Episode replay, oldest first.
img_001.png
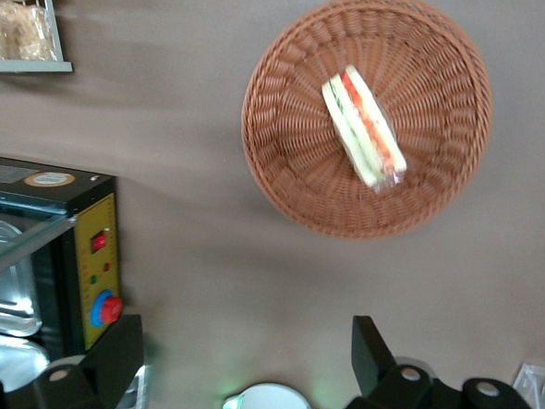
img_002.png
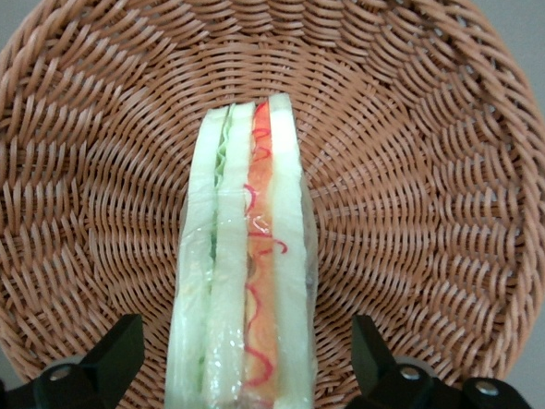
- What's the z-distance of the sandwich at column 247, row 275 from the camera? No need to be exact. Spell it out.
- thirteen centimetres
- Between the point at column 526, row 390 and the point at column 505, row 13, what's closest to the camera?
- the point at column 505, row 13
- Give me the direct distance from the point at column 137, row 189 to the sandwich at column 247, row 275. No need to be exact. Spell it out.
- twelve centimetres
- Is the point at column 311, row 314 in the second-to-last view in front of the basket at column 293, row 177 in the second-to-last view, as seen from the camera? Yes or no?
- no
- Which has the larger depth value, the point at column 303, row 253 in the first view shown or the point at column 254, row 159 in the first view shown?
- the point at column 303, row 253 in the first view shown
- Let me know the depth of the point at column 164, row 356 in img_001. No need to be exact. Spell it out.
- sixty-eight centimetres
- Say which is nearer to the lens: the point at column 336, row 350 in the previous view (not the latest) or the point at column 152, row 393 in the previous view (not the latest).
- the point at column 336, row 350 in the previous view (not the latest)
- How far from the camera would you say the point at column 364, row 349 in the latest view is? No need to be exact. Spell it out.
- twelve centimetres
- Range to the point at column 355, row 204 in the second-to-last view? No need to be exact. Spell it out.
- fifty-one centimetres
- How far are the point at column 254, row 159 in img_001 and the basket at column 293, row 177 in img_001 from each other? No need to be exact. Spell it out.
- seven centimetres
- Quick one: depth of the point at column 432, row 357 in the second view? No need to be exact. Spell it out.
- twenty centimetres
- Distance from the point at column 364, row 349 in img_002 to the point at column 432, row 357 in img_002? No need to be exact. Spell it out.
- ten centimetres
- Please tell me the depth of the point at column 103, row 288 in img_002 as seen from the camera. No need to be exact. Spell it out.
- twenty-three centimetres
